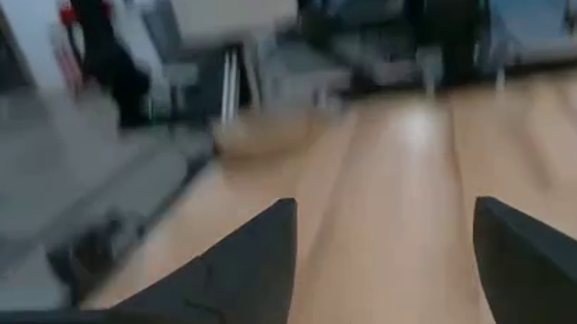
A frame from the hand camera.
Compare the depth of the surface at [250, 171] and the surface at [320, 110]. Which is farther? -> The surface at [320, 110]
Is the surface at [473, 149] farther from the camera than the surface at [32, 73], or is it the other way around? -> The surface at [32, 73]
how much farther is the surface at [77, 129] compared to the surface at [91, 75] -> Approximately 338.9 centimetres
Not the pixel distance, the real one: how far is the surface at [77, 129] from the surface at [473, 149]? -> Approximately 428.1 centimetres
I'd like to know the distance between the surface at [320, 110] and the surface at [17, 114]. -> Approximately 549.3 centimetres
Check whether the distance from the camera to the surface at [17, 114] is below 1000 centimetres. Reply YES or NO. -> YES
